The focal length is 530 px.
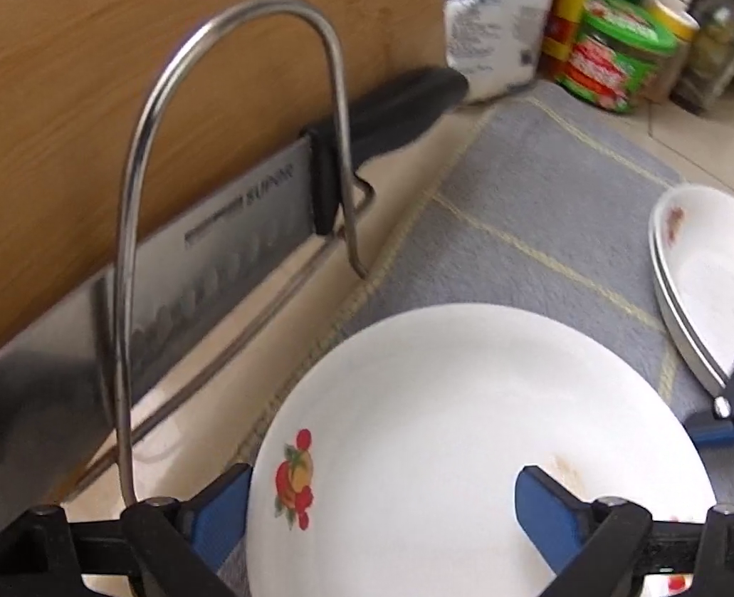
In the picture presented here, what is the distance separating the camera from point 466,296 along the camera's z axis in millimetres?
251

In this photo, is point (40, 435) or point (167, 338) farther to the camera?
point (167, 338)

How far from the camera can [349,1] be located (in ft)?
0.597

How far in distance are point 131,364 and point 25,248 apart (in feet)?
0.145

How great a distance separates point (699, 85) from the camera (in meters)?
0.445

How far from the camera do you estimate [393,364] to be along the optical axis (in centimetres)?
17.4

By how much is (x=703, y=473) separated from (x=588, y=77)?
34.8 cm

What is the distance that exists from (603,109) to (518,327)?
0.328m

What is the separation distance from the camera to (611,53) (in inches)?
14.38

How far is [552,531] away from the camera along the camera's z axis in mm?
112

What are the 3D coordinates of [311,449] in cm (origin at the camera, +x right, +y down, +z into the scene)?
(-1.7, 4.5, 15.4)

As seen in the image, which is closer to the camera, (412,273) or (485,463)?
(485,463)

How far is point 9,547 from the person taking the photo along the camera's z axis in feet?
0.237

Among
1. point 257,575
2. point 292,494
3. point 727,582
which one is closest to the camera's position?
point 727,582

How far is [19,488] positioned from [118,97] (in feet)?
0.306

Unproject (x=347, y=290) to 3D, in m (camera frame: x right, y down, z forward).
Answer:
(-0.009, -0.004, 0.238)

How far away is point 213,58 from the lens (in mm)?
129

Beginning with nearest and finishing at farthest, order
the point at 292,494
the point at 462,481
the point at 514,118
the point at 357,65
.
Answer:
the point at 292,494 < the point at 462,481 < the point at 357,65 < the point at 514,118

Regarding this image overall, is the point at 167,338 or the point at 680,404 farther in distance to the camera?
the point at 680,404

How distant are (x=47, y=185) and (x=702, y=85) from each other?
1.892 ft

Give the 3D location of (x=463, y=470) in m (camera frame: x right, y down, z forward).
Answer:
(0.032, 0.058, 0.172)

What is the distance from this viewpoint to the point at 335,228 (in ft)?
0.670

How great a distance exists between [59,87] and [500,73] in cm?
31.7
